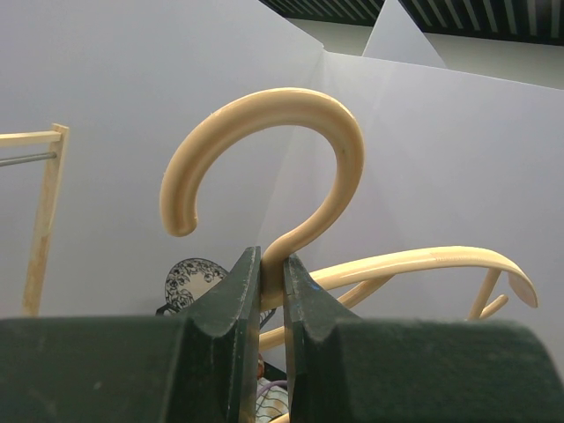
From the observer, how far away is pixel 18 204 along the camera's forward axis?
0.641 m

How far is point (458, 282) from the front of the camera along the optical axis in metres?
0.773

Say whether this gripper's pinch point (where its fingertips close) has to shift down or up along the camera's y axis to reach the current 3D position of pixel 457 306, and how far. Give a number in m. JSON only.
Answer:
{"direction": "down", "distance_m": 0.189}

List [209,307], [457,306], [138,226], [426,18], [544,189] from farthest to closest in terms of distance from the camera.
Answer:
1. [426,18]
2. [138,226]
3. [457,306]
4. [544,189]
5. [209,307]

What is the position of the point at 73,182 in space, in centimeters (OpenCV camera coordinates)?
(-41.1, -6.5, 69.8)

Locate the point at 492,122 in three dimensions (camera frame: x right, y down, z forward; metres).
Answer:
(0.459, -0.196, 0.723)

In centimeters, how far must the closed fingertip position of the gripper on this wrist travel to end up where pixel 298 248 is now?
2.3

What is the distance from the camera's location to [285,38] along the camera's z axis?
912mm

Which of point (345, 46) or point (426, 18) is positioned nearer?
point (426, 18)

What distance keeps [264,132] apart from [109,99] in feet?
1.436

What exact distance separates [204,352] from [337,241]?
0.946 meters

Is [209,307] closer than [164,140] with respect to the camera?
Yes

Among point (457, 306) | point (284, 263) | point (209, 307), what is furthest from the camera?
point (457, 306)

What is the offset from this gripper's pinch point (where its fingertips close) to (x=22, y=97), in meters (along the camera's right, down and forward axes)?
(-0.430, -0.218, 0.433)

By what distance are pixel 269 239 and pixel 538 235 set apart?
0.712 metres

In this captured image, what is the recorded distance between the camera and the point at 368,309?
91.8 centimetres

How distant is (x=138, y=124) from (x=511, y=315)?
0.886m

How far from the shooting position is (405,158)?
845mm

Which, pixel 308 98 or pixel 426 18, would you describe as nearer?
pixel 308 98

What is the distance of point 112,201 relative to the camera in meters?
0.772

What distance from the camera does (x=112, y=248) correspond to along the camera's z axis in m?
0.818

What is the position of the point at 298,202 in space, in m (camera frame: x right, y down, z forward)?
(0.071, -0.038, 1.059)

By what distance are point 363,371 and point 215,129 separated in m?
0.075

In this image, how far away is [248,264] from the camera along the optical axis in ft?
0.391

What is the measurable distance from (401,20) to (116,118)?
109.1 centimetres

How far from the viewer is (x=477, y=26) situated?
3048mm

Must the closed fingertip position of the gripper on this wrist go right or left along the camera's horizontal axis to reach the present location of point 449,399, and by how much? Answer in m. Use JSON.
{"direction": "right", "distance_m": 0.017}
